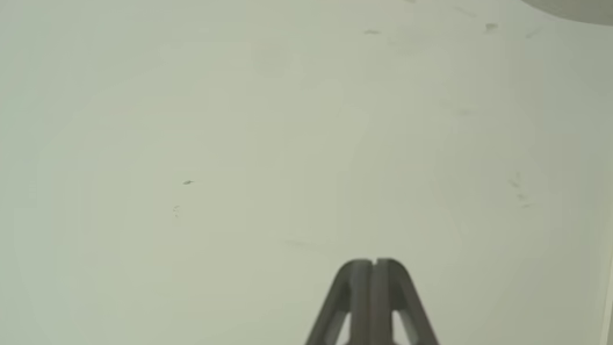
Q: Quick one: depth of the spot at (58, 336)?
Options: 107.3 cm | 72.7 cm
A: 72.7 cm
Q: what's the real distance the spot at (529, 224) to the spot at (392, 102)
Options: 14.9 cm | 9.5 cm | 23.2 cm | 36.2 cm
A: 23.2 cm
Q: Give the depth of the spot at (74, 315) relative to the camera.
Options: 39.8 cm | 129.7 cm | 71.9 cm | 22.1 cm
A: 71.9 cm
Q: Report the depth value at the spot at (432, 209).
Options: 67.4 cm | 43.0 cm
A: 67.4 cm
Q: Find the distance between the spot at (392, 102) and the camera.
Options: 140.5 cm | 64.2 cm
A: 64.2 cm
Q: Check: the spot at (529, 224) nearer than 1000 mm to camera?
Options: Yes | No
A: Yes
